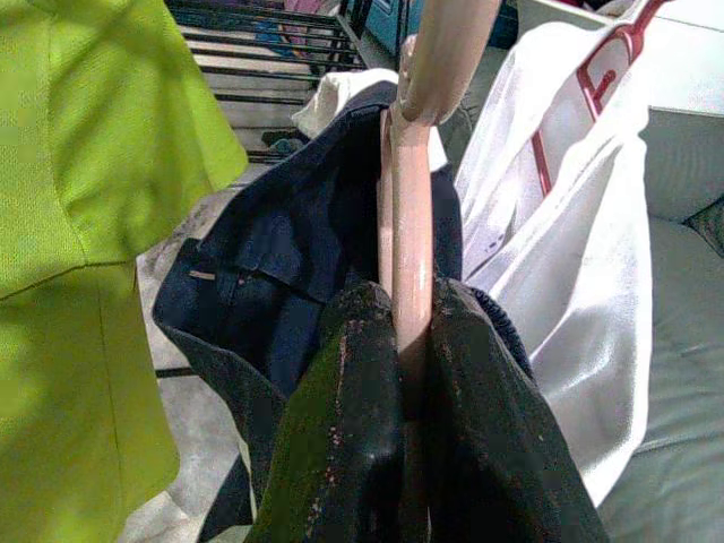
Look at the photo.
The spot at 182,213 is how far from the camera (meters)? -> 0.372 meters
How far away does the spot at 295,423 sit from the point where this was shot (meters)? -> 0.063 meters
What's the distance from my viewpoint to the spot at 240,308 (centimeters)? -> 20.1 centimeters
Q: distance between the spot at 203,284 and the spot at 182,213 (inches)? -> 7.6 inches
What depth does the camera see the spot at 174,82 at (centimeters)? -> 32.3 centimeters
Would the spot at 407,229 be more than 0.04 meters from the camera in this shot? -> Yes
